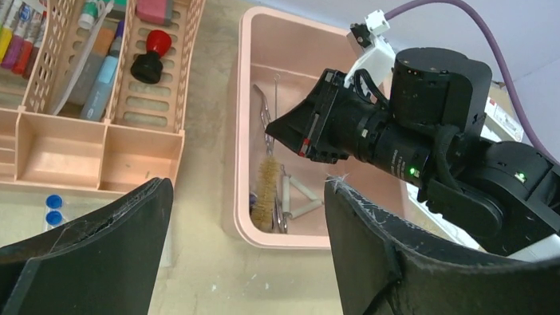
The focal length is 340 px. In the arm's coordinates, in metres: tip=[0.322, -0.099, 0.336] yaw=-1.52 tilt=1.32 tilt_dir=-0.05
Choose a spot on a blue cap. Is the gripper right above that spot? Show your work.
Blue cap: pixel (54, 199)
Going straight down, the gripper lands at: (158, 257)
Offset right in the picture ~ -0.112 m
Offset up in the picture ~ 0.039 m
Picture right, in the arm's axes = (cos(yaw), sin(yaw)) = (cos(-1.52), sin(-1.52)) = (0.051, -0.999)
Picture up, in the arm's axes = (-sin(yaw), cos(yaw)) = (0.999, 0.051)
Move = offset right * picture right + offset up * picture up = -0.112 * (0.051, -0.999) + 0.039 * (0.999, 0.051) = (0.033, 0.114) m
Target = tip + move = (0.322, -0.099) + (0.033, 0.114) = (0.355, 0.015) m
Length of the move = sqrt(0.033**2 + 0.114**2) = 0.119 m
Lined up (within 0.02 m)? 0.119 >= 0.02, so no
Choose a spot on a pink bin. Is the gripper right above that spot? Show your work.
Pink bin: pixel (291, 47)
Going straight down, the gripper lands at: (158, 257)
Offset right in the picture ~ 0.134 m
Offset up in the picture ~ 0.281 m
Picture right, in the arm's axes = (cos(yaw), sin(yaw)) = (cos(-1.52), sin(-1.52)) = (0.051, -0.999)
Picture up, in the arm's axes = (-sin(yaw), cos(yaw)) = (0.999, 0.051)
Move = offset right * picture right + offset up * picture up = 0.134 * (0.051, -0.999) + 0.281 * (0.999, 0.051) = (0.288, -0.120) m
Target = tip + move = (0.322, -0.099) + (0.288, -0.120) = (0.610, -0.219) m
Length of the move = sqrt(0.288**2 + (-0.120)**2) = 0.312 m
Lined up (within 0.02 m)? 0.312 >= 0.02, so no
